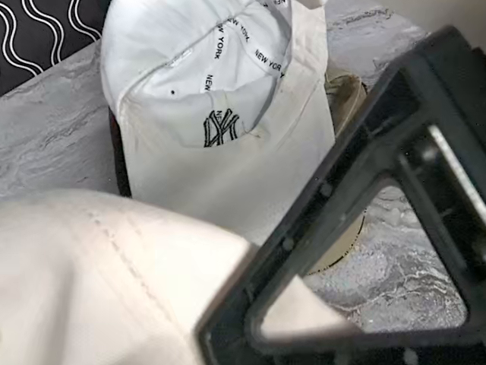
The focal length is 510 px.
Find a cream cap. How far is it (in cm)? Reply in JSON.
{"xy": [1, 363], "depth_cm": 12.4}
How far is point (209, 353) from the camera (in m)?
0.12
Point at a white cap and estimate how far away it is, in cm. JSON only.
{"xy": [216, 103], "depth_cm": 39.7}
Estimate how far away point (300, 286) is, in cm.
12.6
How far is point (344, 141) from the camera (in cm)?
11.2
